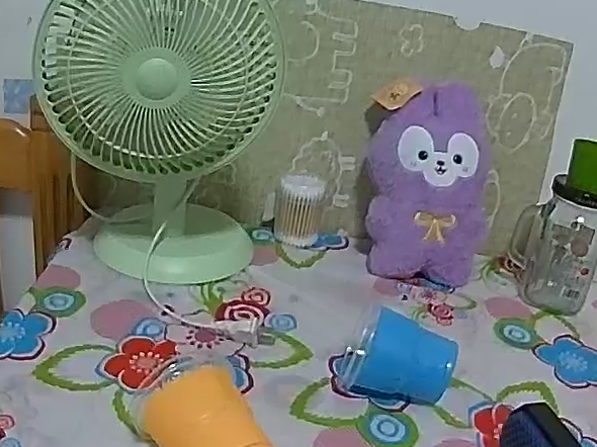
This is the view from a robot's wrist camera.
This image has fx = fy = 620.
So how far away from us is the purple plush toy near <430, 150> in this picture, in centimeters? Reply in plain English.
Along the camera's viewing axis, the purple plush toy near <430, 150> is 64.3 cm out.
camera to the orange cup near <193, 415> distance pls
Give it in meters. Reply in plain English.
The estimated depth of the orange cup near <193, 415> from the camera is 0.361 m.
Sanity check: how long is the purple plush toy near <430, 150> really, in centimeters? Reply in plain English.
The true length of the purple plush toy near <430, 150>, not its pixel size, is 21.0 cm.
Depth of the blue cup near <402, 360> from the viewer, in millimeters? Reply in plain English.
Relative to the camera, the blue cup near <402, 360> sits at a depth of 448 mm.
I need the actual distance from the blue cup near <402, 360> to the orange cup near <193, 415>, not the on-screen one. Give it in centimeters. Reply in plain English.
Straight-line distance, the blue cup near <402, 360> to the orange cup near <193, 415>: 17.4 cm.
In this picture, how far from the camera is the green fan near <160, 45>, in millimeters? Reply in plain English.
From the viewpoint of this photo, the green fan near <160, 45> is 491 mm away.
